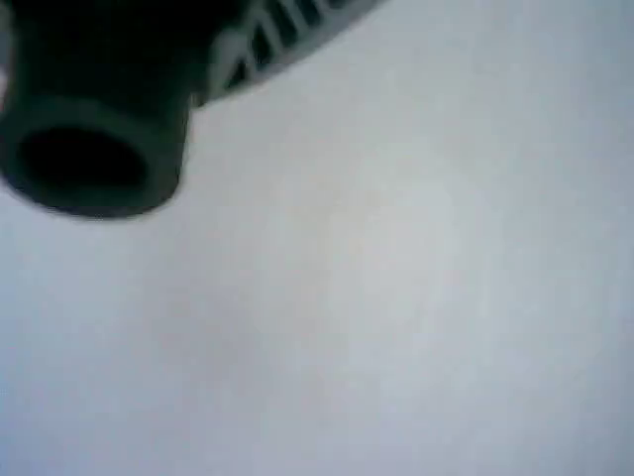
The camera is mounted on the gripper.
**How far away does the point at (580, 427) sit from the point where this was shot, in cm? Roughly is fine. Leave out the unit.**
19

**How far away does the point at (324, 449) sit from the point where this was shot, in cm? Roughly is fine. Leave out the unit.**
22

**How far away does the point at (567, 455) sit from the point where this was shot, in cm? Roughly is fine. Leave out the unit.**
19

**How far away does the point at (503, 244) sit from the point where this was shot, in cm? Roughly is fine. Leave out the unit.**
22

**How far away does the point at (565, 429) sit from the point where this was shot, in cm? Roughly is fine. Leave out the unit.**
19

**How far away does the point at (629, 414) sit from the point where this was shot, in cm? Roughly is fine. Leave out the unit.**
19

